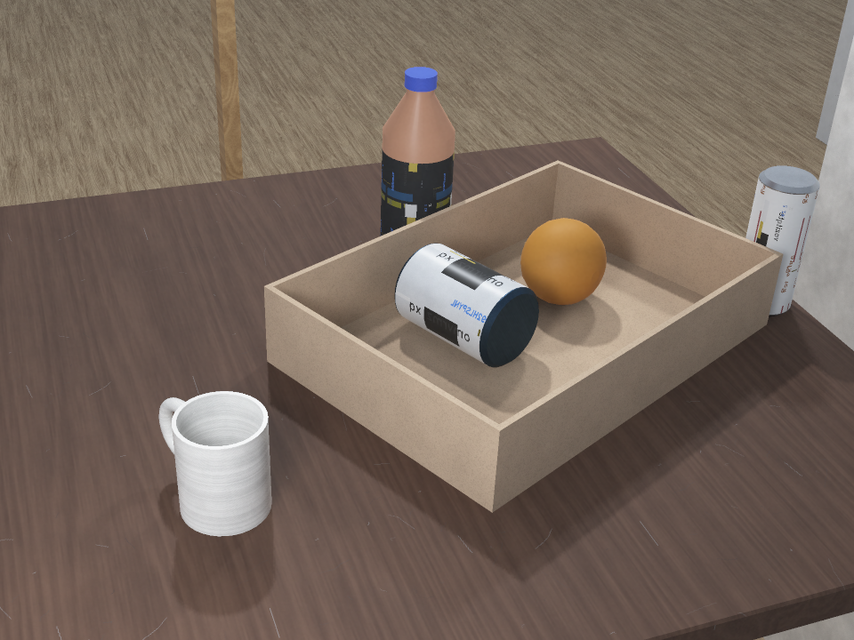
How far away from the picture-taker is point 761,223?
103.9 centimetres

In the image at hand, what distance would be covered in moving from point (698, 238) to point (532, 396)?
254 millimetres

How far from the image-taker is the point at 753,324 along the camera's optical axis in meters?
1.048

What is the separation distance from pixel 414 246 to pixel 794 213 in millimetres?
340

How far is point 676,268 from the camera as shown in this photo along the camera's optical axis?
1.116 metres

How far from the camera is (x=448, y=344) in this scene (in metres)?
1.017

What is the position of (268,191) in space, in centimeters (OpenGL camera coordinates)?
(-17.4, 14.1, -126.3)

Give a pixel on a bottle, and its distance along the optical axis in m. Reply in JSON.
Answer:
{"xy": [416, 155], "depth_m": 1.070}

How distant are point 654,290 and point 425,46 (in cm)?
336.3

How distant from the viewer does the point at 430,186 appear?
108.9 centimetres

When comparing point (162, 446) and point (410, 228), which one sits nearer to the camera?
point (162, 446)

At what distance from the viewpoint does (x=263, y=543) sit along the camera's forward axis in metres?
0.802

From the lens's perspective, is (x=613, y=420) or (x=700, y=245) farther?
(x=700, y=245)

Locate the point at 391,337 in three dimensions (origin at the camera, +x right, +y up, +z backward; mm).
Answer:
(-31, -15, -1023)

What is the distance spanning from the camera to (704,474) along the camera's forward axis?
885mm

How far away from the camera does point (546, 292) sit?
1048mm

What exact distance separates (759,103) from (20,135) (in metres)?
2.420

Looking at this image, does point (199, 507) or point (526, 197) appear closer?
point (199, 507)
